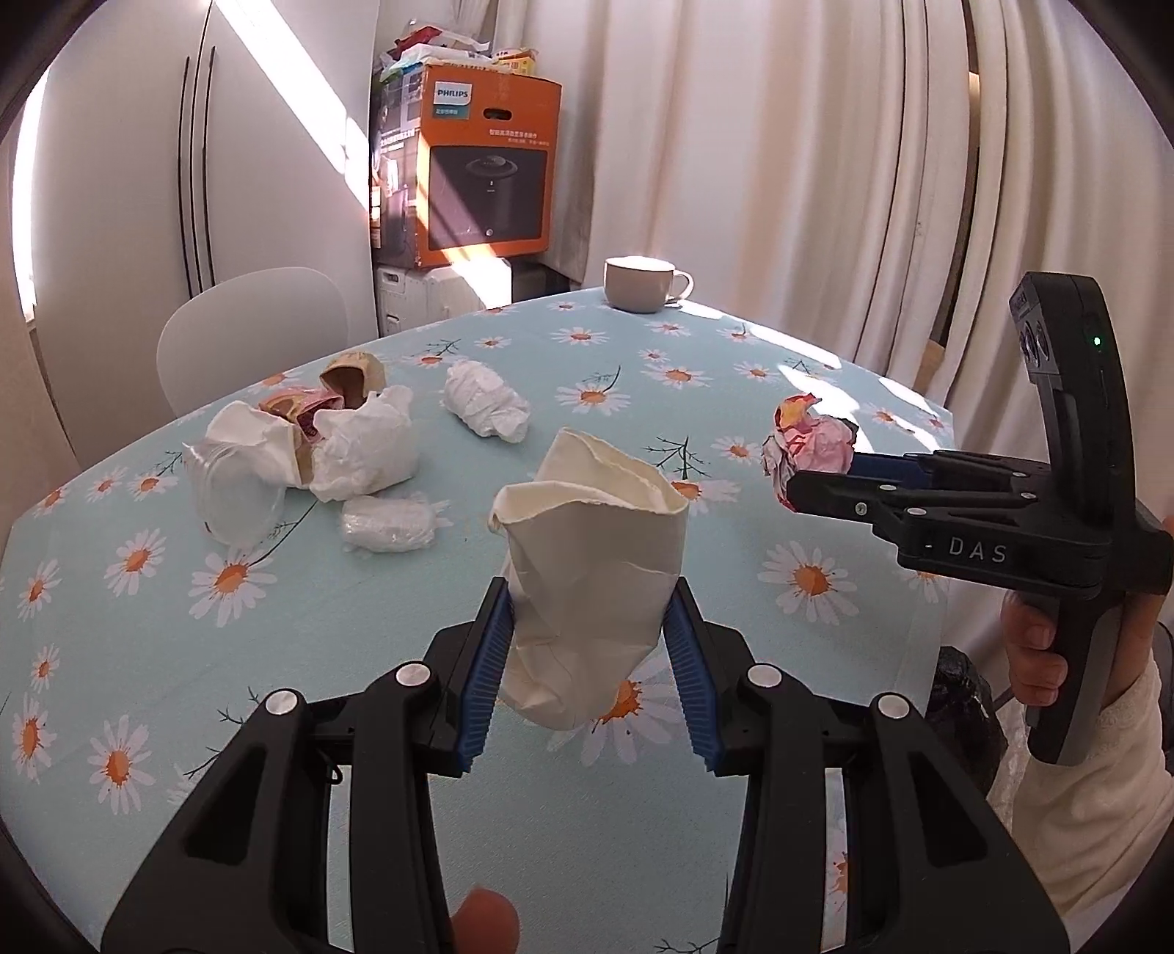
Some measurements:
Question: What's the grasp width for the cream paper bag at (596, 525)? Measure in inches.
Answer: roughly 1.7 in

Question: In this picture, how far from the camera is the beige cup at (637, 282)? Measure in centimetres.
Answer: roughly 57.6 cm

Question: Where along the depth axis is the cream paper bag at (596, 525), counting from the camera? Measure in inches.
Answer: roughly 4.1 in

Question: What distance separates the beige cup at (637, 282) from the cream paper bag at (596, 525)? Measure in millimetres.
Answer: roughly 552 mm

